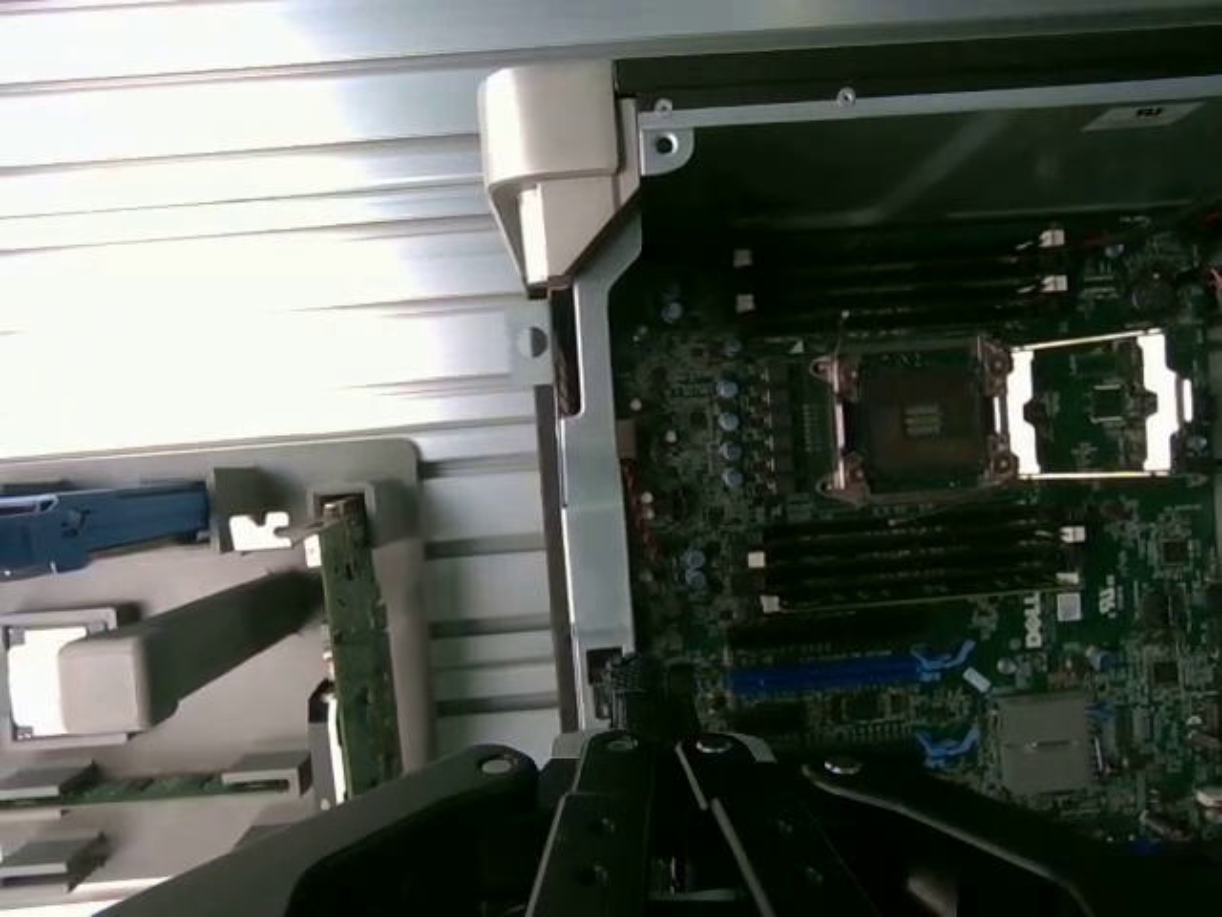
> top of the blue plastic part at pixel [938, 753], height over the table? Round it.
~1 inch
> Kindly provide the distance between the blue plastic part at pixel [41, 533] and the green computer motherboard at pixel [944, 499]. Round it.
~14 inches
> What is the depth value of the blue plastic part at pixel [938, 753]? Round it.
~14 inches
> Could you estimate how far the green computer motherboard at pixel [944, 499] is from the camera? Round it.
~14 inches
